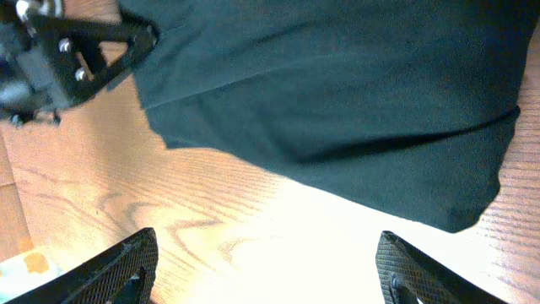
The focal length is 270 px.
| the black fabric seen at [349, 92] left/right of gripper | Right |
| remaining end effector advance to the black fabric | 101 mm |
